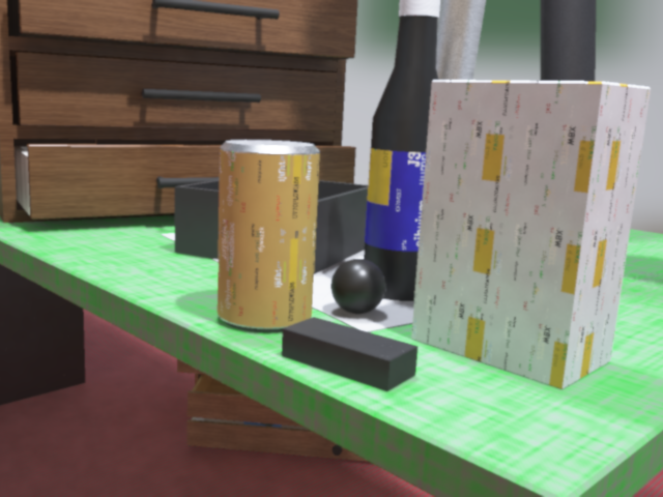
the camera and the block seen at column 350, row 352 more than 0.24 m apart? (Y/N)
Y
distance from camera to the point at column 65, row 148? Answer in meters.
0.712 m
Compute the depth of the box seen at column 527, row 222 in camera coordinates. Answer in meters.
0.384 m
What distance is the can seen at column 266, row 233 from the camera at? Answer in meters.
0.429 m
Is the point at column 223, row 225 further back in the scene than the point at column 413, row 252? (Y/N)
N
